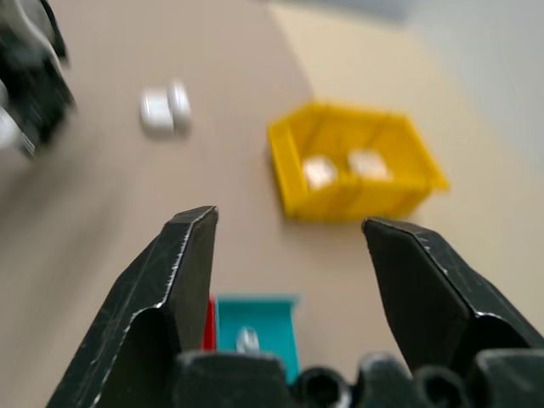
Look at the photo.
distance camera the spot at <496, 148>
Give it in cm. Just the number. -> 59.3
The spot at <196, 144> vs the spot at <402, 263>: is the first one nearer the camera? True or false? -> False
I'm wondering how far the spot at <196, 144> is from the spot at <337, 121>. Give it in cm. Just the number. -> 16.0
